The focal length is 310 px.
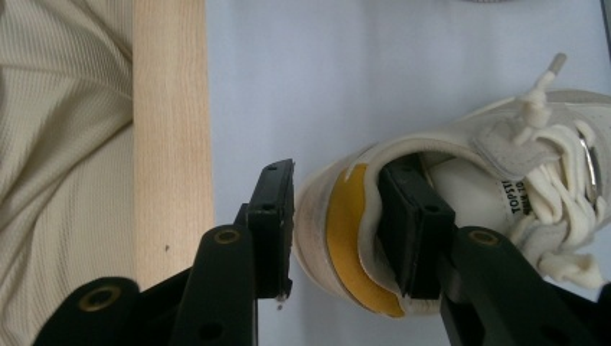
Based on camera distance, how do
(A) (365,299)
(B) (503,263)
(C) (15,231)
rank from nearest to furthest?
(B) (503,263) → (A) (365,299) → (C) (15,231)

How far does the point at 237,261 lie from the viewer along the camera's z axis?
6.4 centimetres

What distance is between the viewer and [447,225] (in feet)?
0.240

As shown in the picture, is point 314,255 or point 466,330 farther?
point 314,255

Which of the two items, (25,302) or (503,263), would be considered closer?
(503,263)

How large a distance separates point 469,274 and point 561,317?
0.049 feet

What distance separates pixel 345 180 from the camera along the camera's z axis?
0.331 feet

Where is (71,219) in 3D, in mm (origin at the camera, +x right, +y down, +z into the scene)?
(-155, 31, 206)

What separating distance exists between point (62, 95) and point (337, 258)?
219 millimetres

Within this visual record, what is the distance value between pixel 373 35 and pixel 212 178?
0.110m

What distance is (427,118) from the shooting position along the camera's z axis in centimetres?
16.1

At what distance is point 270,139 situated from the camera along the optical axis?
0.154 m

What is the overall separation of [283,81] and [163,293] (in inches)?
4.64

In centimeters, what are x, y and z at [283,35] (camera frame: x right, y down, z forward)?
(-1.1, -7.0, 15.9)

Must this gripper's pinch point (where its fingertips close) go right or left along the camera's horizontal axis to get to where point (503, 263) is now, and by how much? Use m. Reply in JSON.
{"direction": "right", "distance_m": 0.030}

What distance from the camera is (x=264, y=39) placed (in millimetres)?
158

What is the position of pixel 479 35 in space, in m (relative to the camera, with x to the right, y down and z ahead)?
(0.094, -0.074, 0.168)

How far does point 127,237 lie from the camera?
0.679 feet

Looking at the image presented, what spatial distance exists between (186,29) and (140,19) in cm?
2.7

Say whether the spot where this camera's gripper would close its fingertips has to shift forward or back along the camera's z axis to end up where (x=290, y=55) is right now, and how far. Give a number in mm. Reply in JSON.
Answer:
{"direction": "forward", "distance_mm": 46}

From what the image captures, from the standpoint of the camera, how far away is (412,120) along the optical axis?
0.526 ft

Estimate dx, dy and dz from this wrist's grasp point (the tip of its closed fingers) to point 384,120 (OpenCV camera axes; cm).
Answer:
(3.1, -3.3, 4.7)

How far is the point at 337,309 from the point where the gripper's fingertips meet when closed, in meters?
0.074

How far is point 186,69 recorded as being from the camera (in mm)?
168

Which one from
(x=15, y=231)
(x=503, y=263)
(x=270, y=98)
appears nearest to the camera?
(x=503, y=263)

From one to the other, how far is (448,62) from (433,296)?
0.434ft

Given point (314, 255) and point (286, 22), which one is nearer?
point (314, 255)
